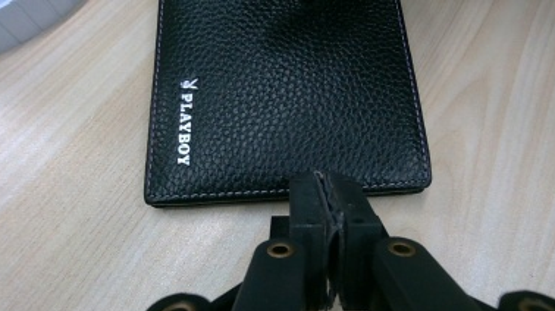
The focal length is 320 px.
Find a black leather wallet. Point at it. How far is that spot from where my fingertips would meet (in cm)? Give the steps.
Where the fingertips would meet: at (322, 197), depth ≈ 11.4 cm
Black leather wallet: at (285, 94), depth ≈ 11.4 cm
Ahead = object depth − fingertip depth = 11.4 − 11.4 = 0.0 cm
Right of the fingertips ≈ -1.3 cm
Down from the fingertips ≈ -3.7 cm
Total distance = √(ahead² + right² + down²) = √(0.0² + (-1.3)² + (-3.7)²) = 3.9 cm
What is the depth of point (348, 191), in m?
0.08
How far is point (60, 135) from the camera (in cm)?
12.1
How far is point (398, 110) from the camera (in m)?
0.11
